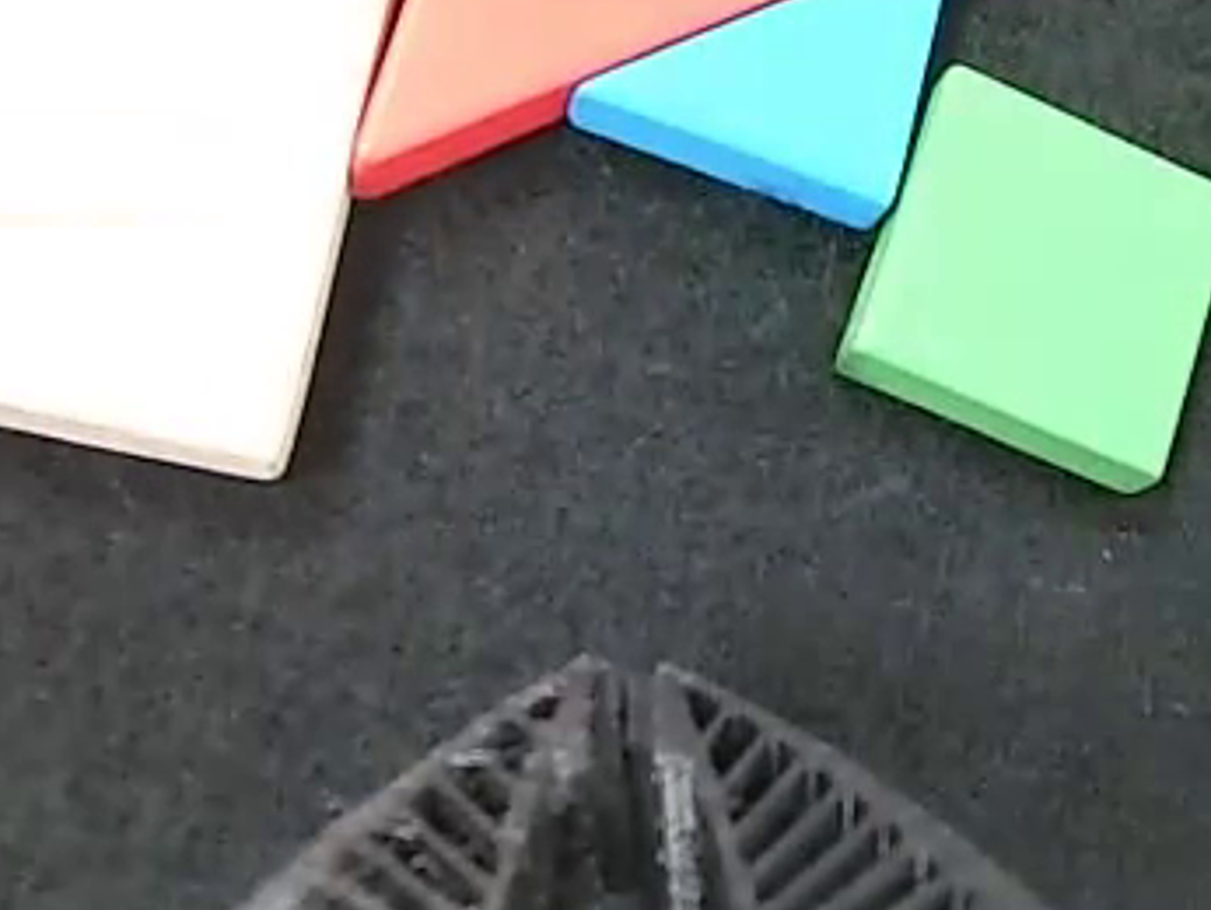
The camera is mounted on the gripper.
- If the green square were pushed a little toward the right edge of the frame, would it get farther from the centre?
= yes
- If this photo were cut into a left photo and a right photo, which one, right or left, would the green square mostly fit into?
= right
